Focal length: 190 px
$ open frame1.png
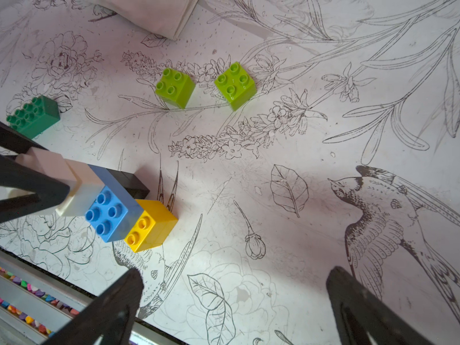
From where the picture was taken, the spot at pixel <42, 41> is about 12.7 inches away.
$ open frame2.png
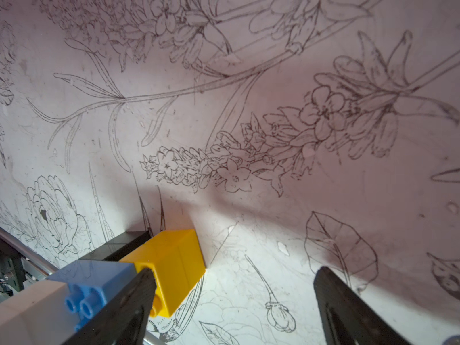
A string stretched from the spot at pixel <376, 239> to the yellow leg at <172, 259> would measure 4.4 inches.
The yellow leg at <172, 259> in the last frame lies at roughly 4.7 inches from the camera.
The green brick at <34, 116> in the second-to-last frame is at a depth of 10.6 inches.
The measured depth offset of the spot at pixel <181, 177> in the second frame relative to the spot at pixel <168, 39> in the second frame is 0.9 inches.
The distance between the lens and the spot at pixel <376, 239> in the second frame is 3.7 inches.
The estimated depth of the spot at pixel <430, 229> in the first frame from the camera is 5.9 inches.
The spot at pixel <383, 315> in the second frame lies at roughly 4.0 inches from the camera.
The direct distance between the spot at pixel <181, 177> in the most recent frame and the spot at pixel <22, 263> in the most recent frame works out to 14.1 inches.
